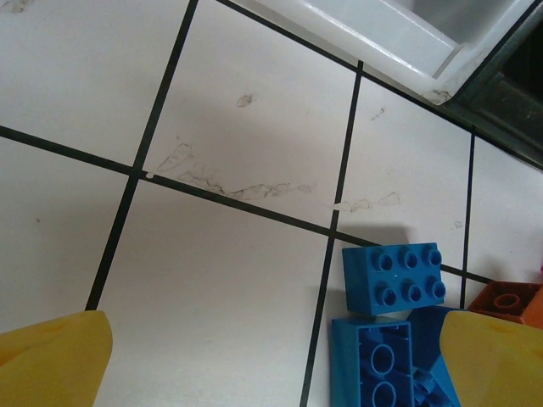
Prompt: From the blue lego at pixel (389, 279), which vertical direction in the image leads to the blue brick at pixel (434, 390)? Say up or down.
Response: down

Prompt: So in this frame, is the gripper off to the right or the left of the blue brick at pixel (434, 390)?
Response: left

Prompt: in the photo, which way should the gripper shift sideways to get out of the way of the blue lego at pixel (389, 279)?
Response: left

